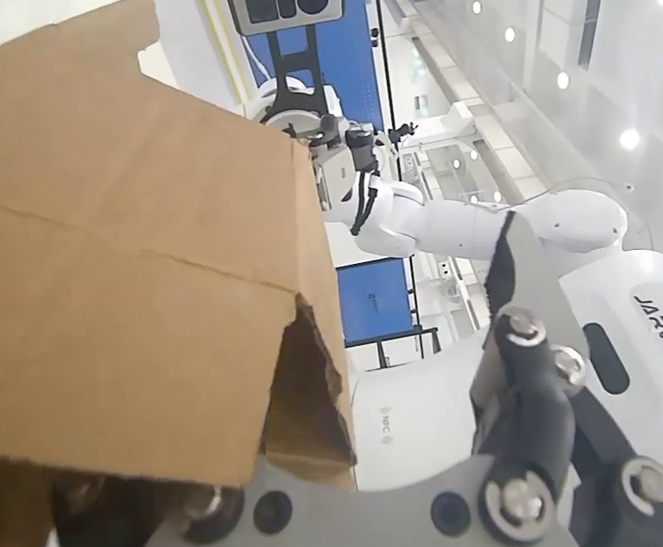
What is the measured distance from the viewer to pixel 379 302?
422.7 centimetres

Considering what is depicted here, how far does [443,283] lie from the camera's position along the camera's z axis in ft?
17.72

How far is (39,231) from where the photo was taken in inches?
2.51

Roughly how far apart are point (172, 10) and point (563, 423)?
2.71 m

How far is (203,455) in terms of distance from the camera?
0.197 ft

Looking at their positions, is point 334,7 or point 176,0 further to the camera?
point 176,0

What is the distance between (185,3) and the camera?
92.67 inches

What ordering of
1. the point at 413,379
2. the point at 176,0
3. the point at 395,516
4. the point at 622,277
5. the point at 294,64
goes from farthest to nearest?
the point at 176,0
the point at 413,379
the point at 622,277
the point at 294,64
the point at 395,516

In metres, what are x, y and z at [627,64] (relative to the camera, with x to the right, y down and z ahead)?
(3.277, -2.282, 4.031)

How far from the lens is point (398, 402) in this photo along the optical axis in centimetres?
46.5

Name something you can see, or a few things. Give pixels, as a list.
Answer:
- carton (52,274)

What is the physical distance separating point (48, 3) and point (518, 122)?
260.55 inches

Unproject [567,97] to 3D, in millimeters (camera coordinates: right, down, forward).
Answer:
(3103, -2296, 4970)

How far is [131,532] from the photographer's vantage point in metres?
0.07

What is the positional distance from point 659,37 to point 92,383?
539.8 cm

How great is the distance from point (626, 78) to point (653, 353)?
17.473 feet

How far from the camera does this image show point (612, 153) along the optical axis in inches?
179.48

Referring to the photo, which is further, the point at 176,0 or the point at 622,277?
the point at 176,0
